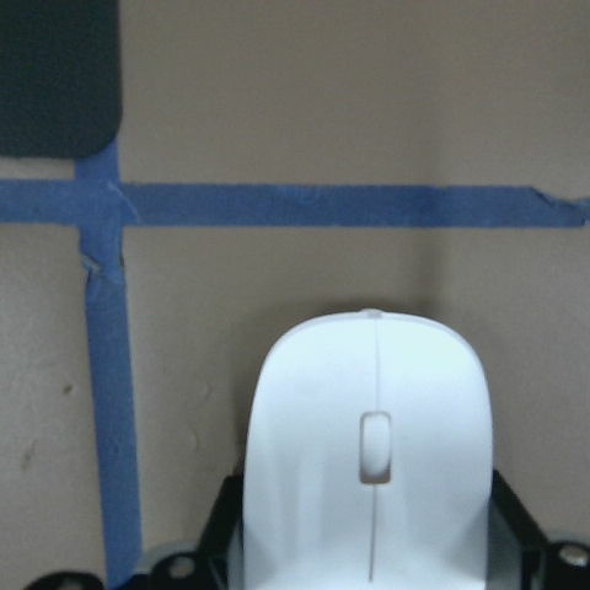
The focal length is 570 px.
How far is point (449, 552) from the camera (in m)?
0.128
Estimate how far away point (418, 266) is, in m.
0.140
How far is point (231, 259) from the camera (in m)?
0.137
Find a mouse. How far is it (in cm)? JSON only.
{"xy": [368, 467], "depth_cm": 12.7}
